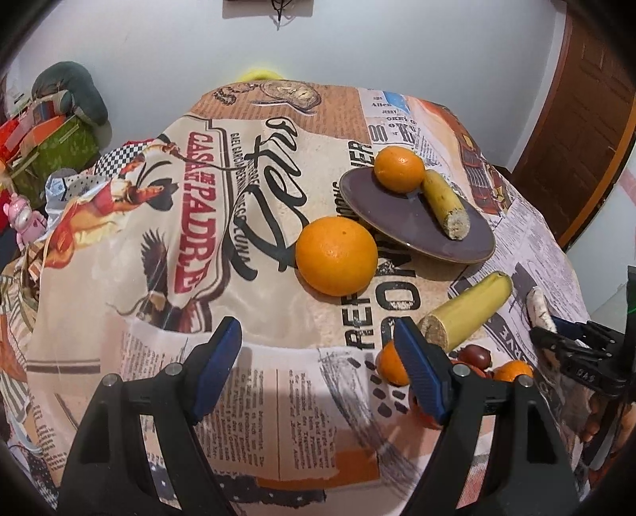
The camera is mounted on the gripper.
Q: Width across the large orange, please. Answer in a sentence.
A: I'd put it at 0.06m.
Q: Could you tell me how far apart the plate at (402, 226) and the printed cloth at (179, 237) really are? Answer in a sentence.
A: The distance is about 0.21m.
Q: Which is closer to the camera if you compare the plate and the printed cloth? Answer in a sentence.
A: I'd say the printed cloth.
Q: Estimate how far from the lens the large orange is. Tell me briefly.
A: Maybe 0.17m.
